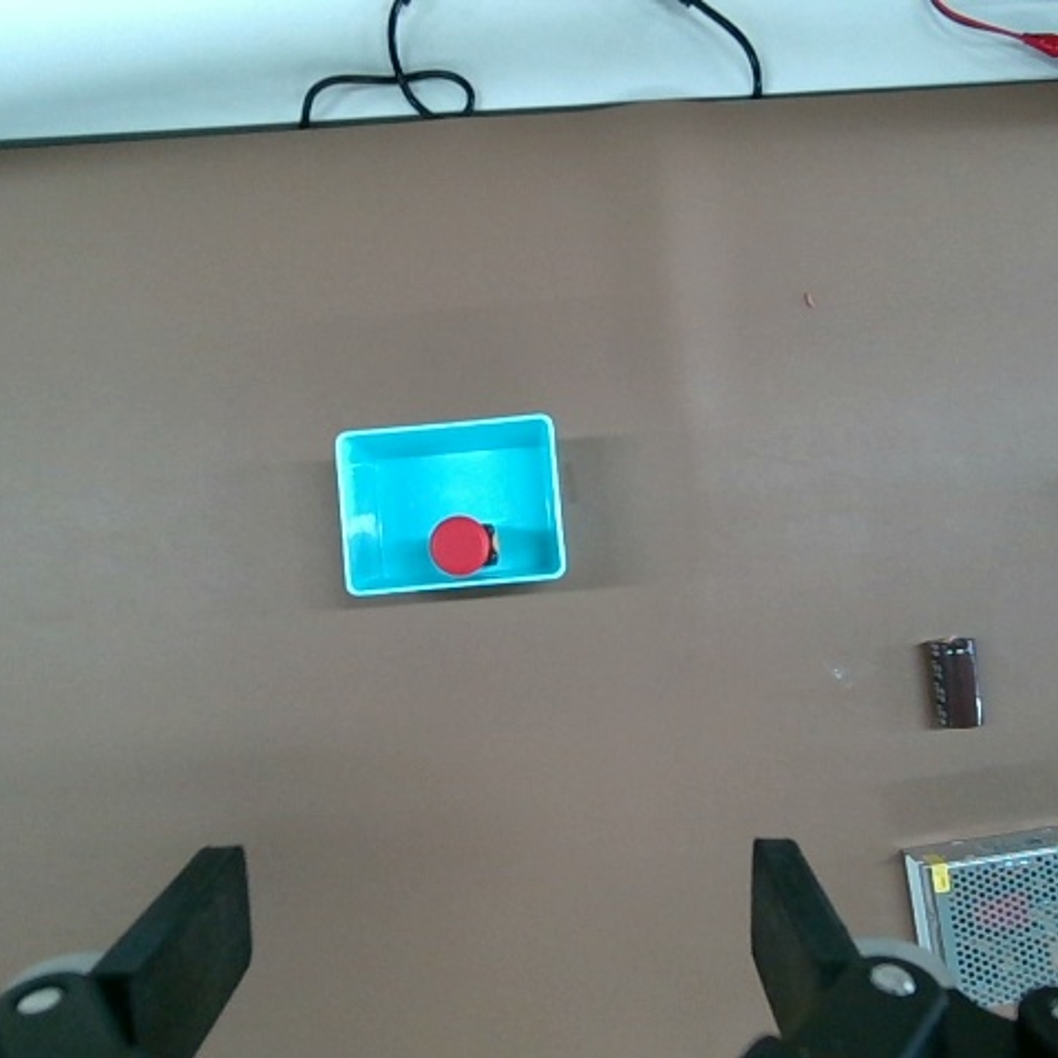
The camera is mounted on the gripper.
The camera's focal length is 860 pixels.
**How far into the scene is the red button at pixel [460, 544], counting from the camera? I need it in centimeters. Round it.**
54 cm.

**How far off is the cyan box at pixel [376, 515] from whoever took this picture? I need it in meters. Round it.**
0.63 m.

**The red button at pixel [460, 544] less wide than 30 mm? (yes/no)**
No.

